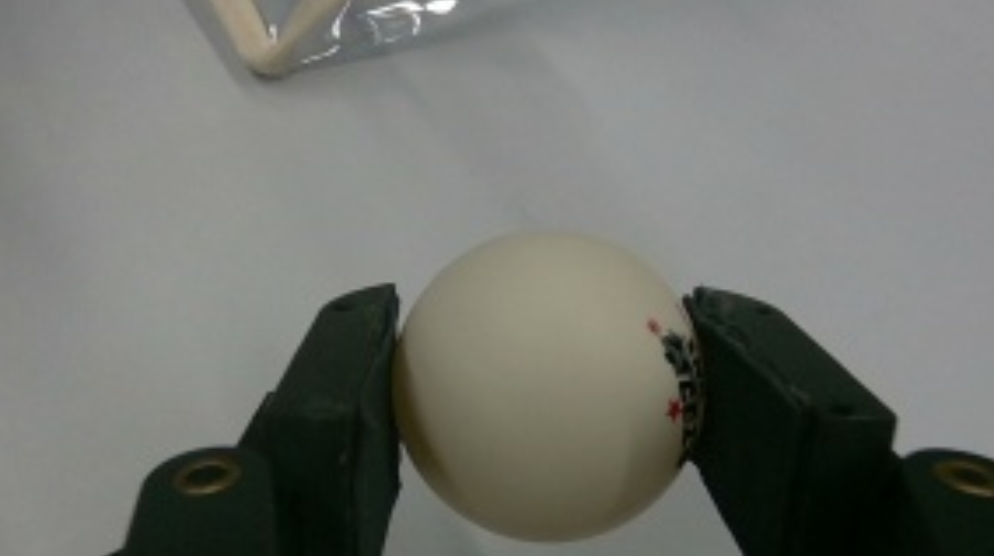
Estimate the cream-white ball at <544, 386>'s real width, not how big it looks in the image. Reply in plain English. To fit around the cream-white ball at <544, 386>, the fingers should spread 3.1 centimeters.
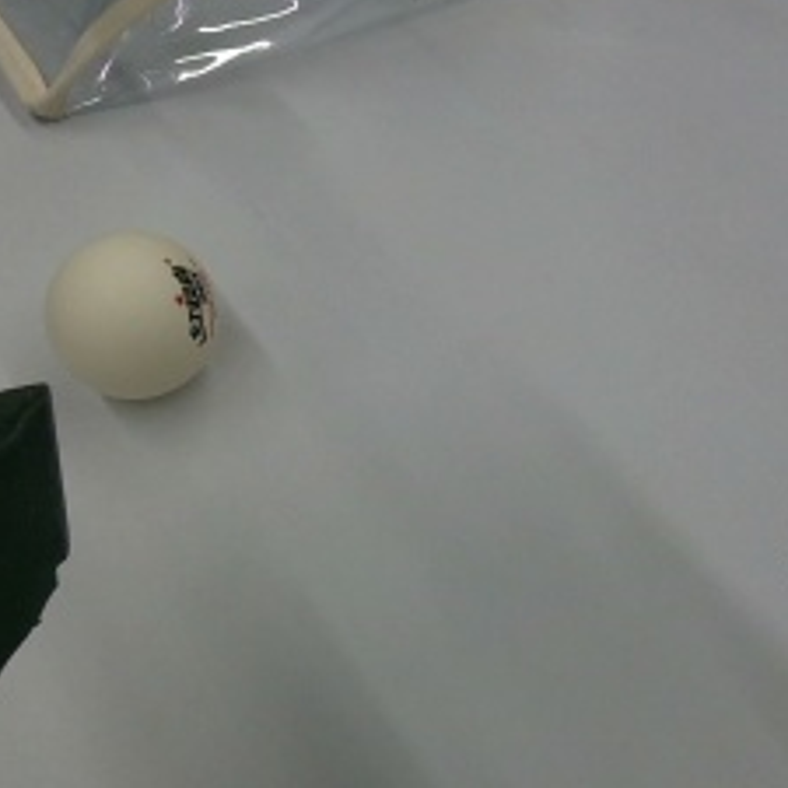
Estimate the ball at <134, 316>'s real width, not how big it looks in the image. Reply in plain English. To fit around the ball at <134, 316>, the fingers should spread 3.7 centimeters.
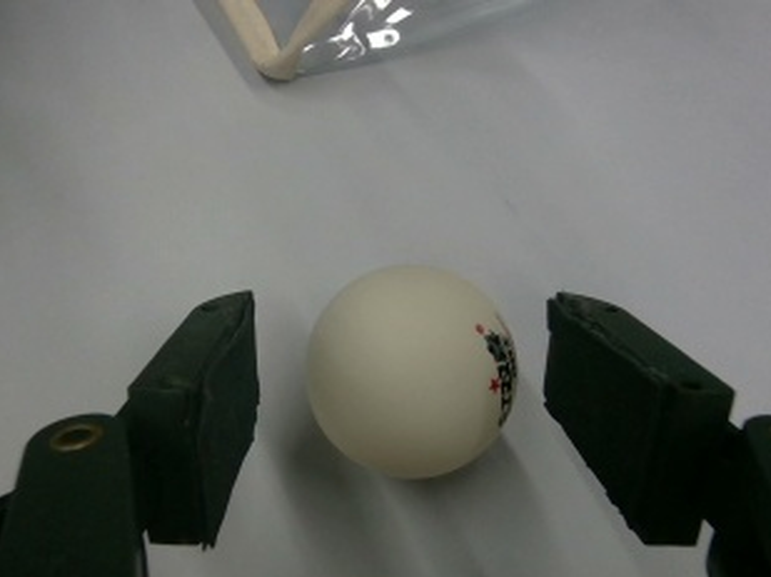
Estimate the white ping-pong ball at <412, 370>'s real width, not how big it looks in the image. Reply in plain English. To fit around the white ping-pong ball at <412, 370>, the fingers should spread 3.6 centimeters.
